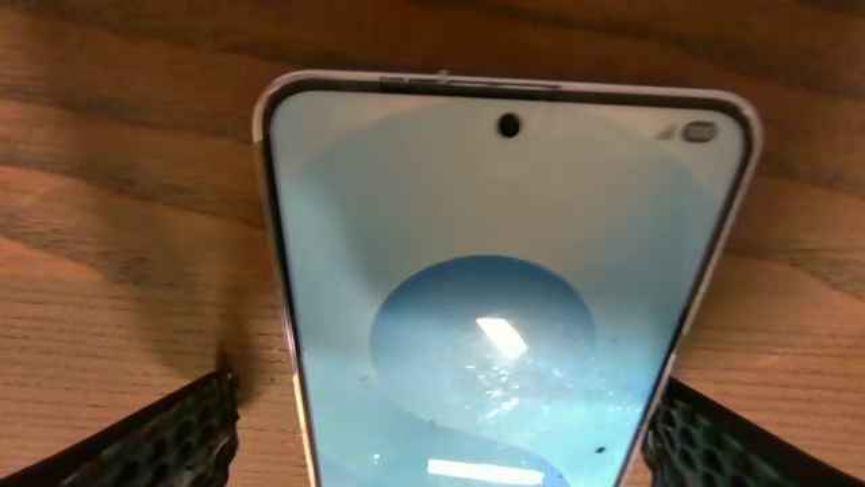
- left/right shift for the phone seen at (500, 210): right by 0.011 m
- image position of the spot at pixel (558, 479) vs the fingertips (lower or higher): lower
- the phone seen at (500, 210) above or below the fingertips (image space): above
